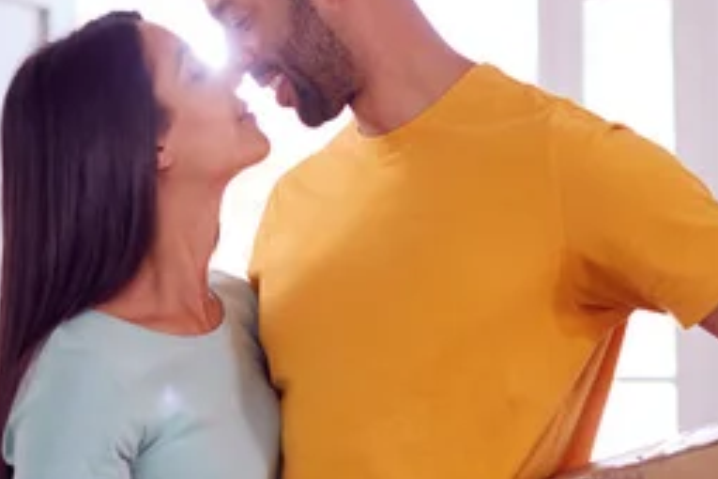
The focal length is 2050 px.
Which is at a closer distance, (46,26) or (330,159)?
(330,159)

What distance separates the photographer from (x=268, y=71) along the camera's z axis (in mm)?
1858

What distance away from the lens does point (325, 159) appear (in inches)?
74.0

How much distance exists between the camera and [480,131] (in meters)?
1.72

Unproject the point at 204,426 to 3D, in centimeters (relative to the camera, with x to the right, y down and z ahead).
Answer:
(-13, 15, 168)

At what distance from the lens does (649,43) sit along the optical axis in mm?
4870

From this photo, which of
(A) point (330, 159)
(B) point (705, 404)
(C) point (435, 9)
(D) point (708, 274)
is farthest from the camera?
(C) point (435, 9)

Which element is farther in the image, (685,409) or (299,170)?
(685,409)

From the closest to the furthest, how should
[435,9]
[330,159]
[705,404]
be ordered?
1. [330,159]
2. [705,404]
3. [435,9]

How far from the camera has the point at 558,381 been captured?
5.50 ft

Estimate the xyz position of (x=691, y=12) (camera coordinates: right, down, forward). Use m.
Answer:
(0.77, -0.53, 4.87)

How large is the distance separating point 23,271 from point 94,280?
0.21 feet

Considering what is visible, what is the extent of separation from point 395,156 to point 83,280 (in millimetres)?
287

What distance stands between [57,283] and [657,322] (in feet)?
10.9

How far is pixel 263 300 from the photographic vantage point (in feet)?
5.97

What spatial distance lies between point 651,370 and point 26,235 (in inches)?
132

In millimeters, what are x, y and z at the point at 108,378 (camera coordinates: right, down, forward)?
(-203, 113, 1655)

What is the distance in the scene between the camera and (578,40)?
487 centimetres

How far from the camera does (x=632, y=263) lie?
5.25 ft

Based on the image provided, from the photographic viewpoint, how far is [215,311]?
181 cm

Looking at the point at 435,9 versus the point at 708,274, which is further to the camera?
the point at 435,9

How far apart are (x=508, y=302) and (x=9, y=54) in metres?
3.39

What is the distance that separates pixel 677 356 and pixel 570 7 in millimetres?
852
